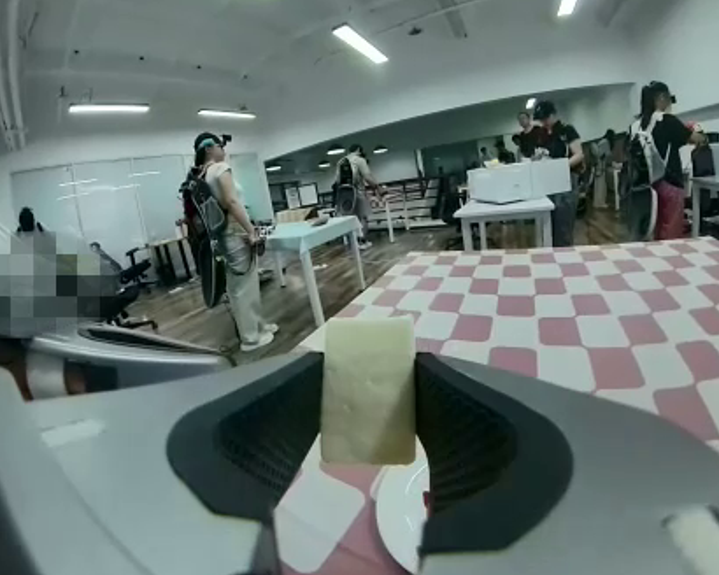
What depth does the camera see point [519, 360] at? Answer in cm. It's roughly 34.4 cm from the lens.
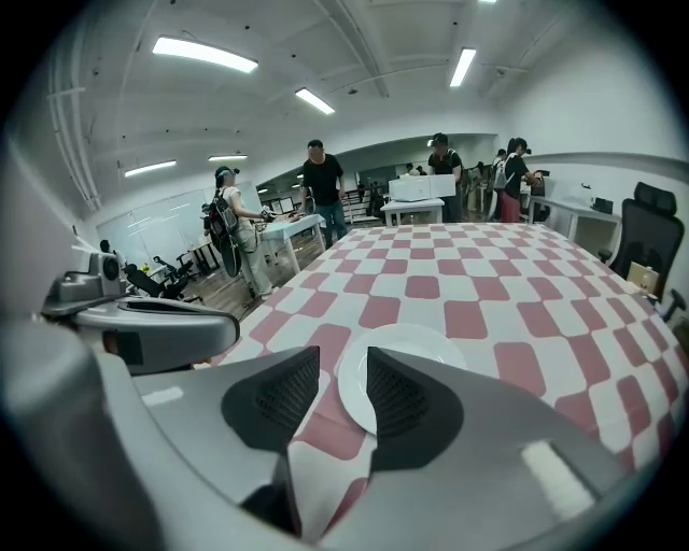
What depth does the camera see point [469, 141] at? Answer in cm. It's roughly 321.4 cm from the lens.
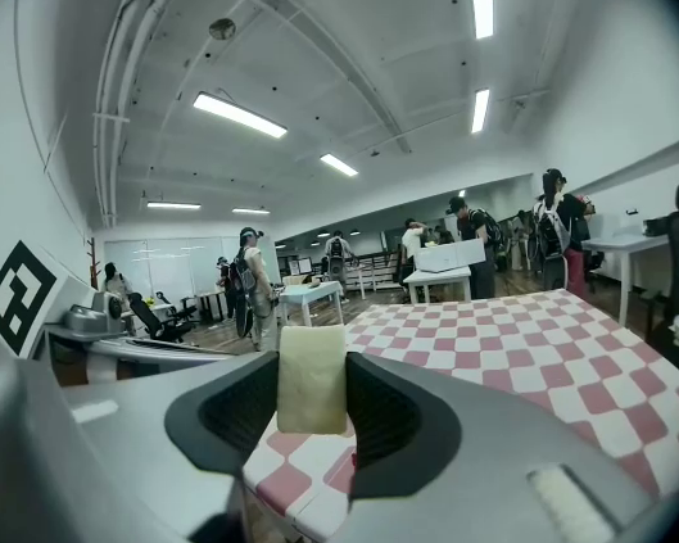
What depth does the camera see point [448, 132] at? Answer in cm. It's roughly 350.3 cm from the lens.
